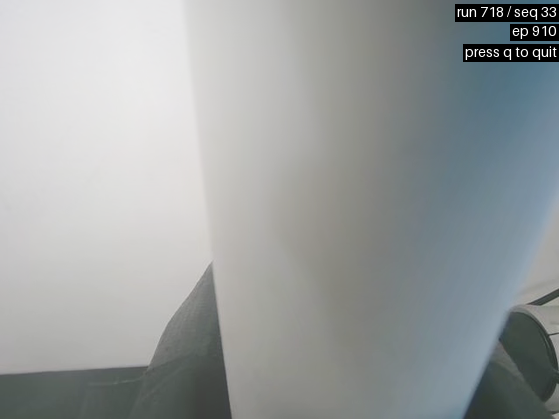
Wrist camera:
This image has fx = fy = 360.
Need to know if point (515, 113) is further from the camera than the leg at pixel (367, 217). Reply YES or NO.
YES.

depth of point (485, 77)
7 cm.

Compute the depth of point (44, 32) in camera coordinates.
26 cm.

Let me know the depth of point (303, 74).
8 cm.

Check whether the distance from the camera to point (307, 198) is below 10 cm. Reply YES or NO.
YES.

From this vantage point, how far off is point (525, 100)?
8 cm.

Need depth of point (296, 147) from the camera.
7 cm.

